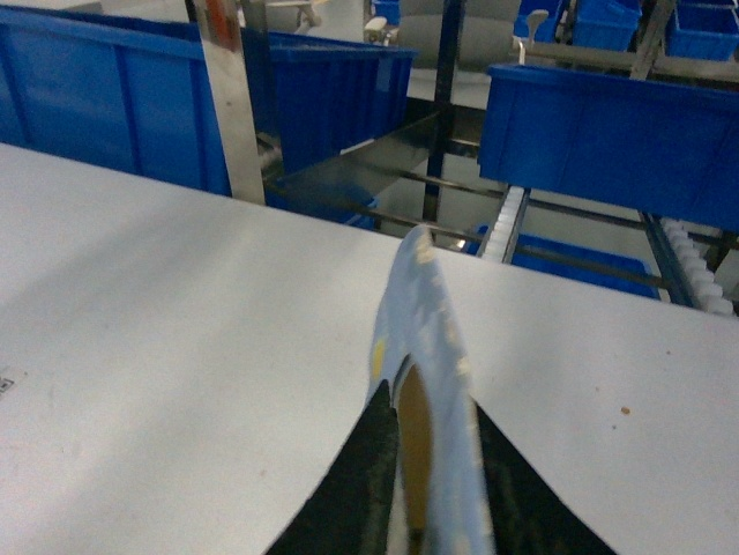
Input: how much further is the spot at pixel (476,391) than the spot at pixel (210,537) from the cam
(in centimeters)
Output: It's 6.8 cm farther away.
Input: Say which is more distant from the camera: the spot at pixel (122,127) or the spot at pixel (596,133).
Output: the spot at pixel (596,133)
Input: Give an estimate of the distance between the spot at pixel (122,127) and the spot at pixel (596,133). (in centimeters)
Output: Approximately 62.8 cm.
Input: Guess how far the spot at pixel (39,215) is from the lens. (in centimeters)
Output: The camera is 41.9 cm from the spot at pixel (39,215).
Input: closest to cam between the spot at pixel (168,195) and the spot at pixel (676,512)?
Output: Looks like the spot at pixel (676,512).
